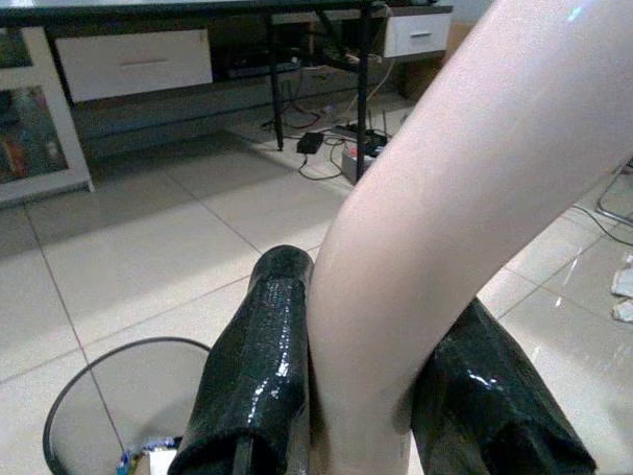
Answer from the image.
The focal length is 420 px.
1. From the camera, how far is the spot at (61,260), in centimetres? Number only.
111.4
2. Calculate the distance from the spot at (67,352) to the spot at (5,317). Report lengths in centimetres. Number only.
20.9
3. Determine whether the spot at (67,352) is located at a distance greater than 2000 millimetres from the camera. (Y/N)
N
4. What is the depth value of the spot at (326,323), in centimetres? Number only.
6.2
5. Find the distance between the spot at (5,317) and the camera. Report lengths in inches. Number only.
37.1
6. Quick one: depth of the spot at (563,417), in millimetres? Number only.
60
